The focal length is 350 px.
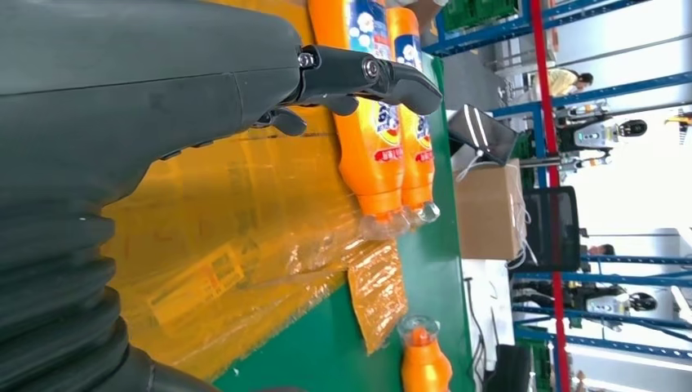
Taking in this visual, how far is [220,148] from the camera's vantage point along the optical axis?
275 millimetres

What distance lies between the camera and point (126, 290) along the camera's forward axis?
0.211 metres

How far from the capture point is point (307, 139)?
0.363 metres
